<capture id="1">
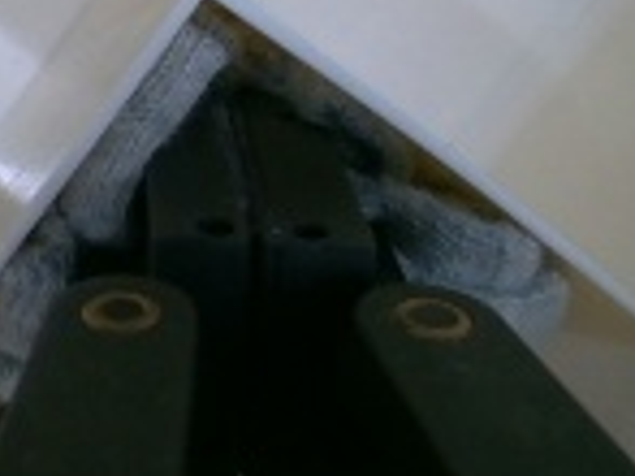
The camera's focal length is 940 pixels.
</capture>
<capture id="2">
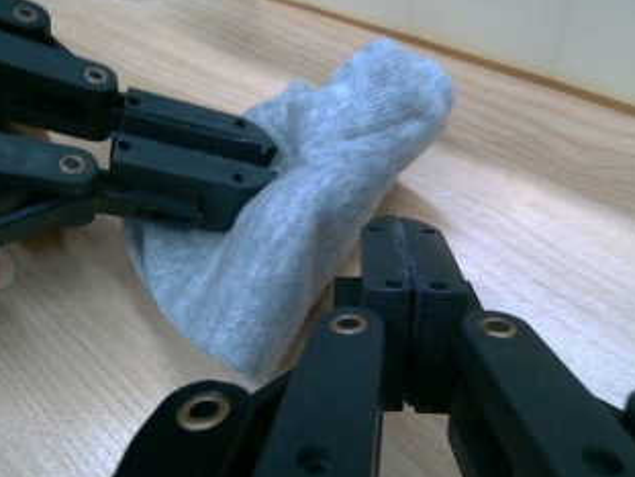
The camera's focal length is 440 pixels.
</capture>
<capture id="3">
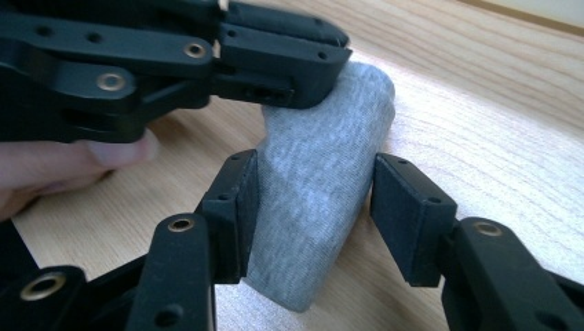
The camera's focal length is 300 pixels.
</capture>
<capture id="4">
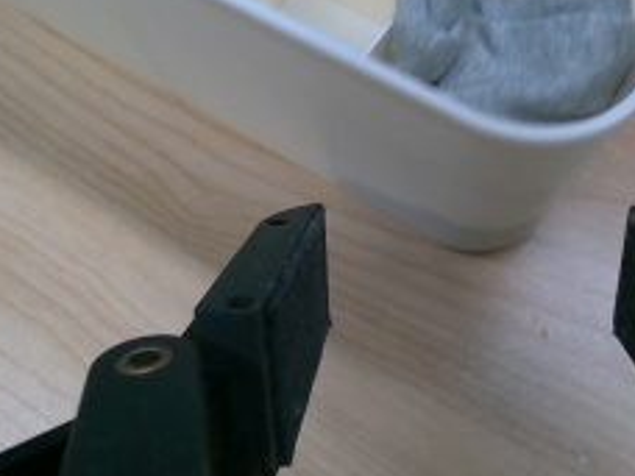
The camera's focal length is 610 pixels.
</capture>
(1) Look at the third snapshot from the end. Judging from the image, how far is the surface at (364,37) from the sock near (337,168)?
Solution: 124 millimetres
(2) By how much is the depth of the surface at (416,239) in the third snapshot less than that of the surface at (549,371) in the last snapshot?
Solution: 87 millimetres
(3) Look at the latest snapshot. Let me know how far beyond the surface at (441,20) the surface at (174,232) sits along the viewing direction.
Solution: 37 millimetres
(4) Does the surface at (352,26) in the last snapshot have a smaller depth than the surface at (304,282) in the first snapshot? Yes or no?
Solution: no
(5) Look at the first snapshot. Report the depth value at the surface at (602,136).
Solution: 120 millimetres
